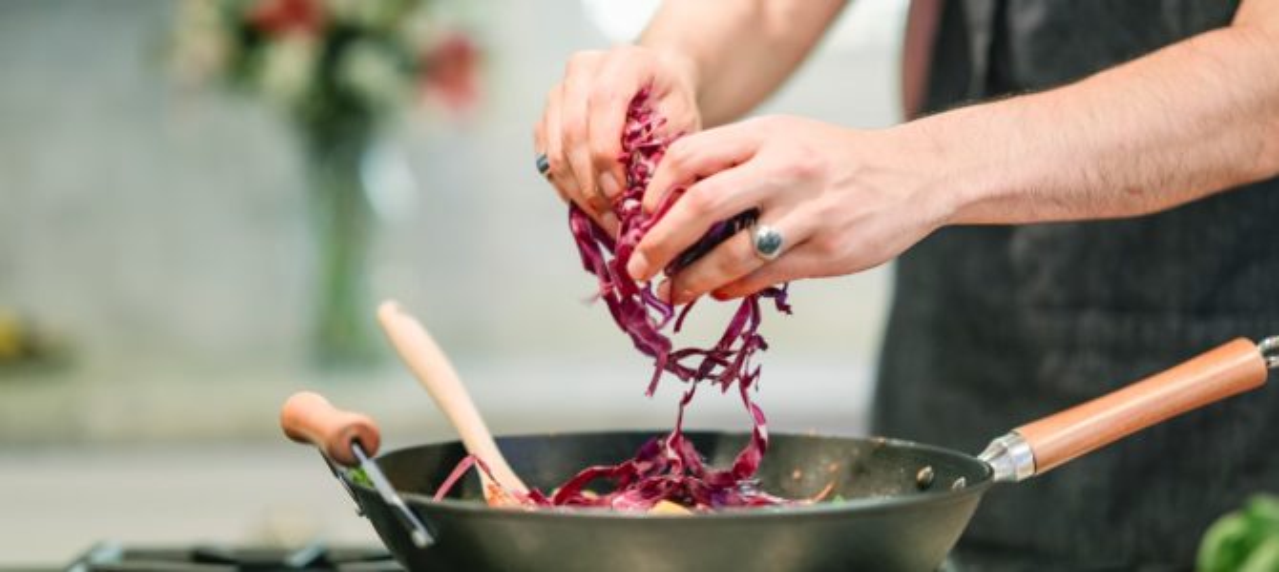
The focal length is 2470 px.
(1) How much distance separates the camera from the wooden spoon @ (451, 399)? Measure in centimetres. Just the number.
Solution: 134.7
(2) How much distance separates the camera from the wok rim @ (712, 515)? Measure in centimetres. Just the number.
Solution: 106.9
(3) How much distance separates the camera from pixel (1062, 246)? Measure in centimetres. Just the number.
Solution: 163.5
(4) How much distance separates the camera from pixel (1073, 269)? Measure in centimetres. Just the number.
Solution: 162.8
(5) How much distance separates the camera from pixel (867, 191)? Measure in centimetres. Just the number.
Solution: 117.6
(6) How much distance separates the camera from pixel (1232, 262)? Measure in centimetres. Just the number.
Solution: 158.6
